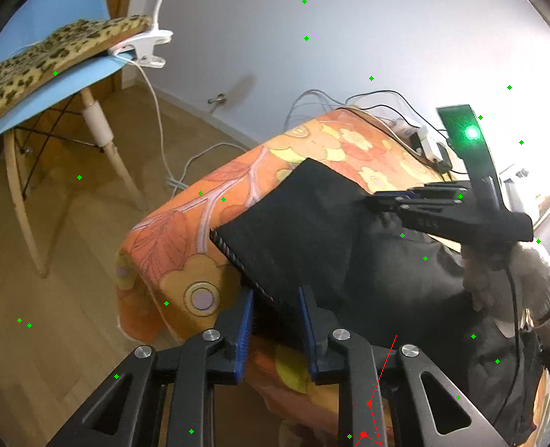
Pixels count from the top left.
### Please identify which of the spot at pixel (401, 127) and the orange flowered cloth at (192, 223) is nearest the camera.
orange flowered cloth at (192, 223)

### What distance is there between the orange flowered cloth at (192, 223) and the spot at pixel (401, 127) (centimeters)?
52.8

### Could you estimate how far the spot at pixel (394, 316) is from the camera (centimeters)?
15.5

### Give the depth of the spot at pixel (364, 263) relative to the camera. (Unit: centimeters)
18.2

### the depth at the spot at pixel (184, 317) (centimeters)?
13.2

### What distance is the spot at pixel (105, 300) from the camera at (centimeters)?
40.2

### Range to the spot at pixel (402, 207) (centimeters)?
15.9

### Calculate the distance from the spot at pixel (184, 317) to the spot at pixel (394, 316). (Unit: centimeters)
15.8

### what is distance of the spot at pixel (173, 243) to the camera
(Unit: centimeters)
15.9

